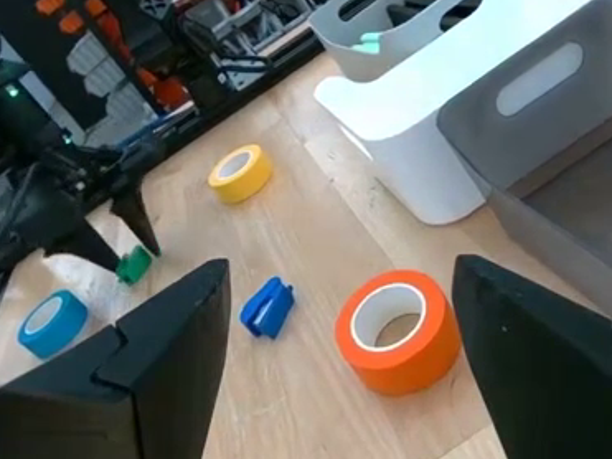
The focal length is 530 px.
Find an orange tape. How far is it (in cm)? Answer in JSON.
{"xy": [398, 367], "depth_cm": 25.5}
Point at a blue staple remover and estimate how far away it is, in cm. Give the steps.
Position in the image: (266, 307)
Endpoints: (254, 333), (280, 280)
Span in the image = sqrt((280 - 254)^2 + (333 - 280)^2) = 59 px
Actual span ≈ 3.9 cm
Distance = focal length * actual span / span in the image = 530 * 3.9 / 59 = 35.0 cm
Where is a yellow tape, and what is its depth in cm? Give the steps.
Position in the image: (241, 174)
Endpoints: (215, 191), (267, 156)
Span in the image = sqrt((267 - 215)^2 + (191 - 156)^2) = 63 px
Actual span ≈ 6.1 cm
Distance = focal length * actual span / span in the image = 530 * 6.1 / 63 = 51.3 cm
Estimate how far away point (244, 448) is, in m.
0.295
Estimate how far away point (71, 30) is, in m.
2.880
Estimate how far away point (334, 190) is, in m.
0.447
